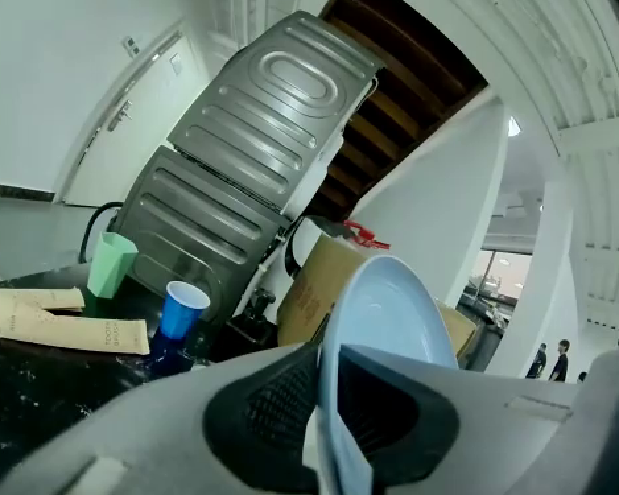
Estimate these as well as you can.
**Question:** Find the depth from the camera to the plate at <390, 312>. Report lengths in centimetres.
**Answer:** about 16.8 centimetres

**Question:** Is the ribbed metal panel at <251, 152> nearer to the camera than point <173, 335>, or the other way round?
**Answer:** point <173, 335>

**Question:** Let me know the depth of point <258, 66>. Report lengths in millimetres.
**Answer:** about 558 millimetres

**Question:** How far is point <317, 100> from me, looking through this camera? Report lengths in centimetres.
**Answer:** about 62.2 centimetres

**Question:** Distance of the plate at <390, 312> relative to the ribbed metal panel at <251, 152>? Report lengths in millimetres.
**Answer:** about 622 millimetres

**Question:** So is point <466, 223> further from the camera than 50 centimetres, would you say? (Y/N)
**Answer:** Y

